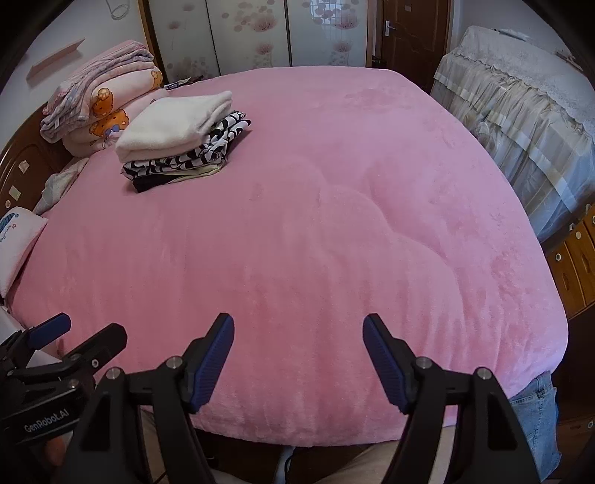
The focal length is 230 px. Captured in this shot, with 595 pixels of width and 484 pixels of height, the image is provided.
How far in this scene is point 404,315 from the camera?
0.903 ft

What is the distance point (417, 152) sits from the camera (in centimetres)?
46.2

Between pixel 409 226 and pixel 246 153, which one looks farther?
pixel 246 153

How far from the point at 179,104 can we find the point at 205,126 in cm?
20.7

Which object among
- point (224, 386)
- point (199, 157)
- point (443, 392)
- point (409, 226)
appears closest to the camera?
point (443, 392)

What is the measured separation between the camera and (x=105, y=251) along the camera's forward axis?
37.4 cm

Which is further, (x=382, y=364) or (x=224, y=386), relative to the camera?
(x=224, y=386)

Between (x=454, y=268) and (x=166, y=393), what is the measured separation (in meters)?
0.38

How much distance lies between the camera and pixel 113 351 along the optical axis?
9.8cm

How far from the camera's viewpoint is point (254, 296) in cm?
31.0

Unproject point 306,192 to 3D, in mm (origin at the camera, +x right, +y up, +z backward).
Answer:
(17, 117, -410)

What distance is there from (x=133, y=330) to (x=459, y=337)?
1.634ft

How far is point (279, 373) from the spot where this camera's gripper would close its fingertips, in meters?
0.17

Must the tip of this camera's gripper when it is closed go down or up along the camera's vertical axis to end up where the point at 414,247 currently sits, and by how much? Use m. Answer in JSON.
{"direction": "up", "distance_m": 0.050}

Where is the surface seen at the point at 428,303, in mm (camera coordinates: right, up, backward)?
(184, -68, -277)

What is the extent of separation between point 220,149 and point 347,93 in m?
0.62

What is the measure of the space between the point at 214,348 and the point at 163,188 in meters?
0.53

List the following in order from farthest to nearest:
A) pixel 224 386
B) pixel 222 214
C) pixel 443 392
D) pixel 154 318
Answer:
pixel 222 214, pixel 154 318, pixel 224 386, pixel 443 392

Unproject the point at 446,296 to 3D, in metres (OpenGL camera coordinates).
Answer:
(0.217, -0.060, -0.275)

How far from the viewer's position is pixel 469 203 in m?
0.37

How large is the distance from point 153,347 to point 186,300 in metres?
0.10

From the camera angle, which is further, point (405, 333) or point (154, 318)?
point (154, 318)

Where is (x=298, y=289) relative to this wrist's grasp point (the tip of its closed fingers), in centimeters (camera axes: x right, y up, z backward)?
(0.1, -0.9, -18.2)

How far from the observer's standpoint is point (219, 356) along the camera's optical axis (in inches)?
3.73

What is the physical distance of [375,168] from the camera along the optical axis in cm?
43.7

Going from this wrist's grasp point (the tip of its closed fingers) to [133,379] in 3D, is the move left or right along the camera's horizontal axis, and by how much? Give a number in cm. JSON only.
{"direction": "left", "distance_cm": 7.1}

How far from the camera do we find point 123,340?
11.0cm
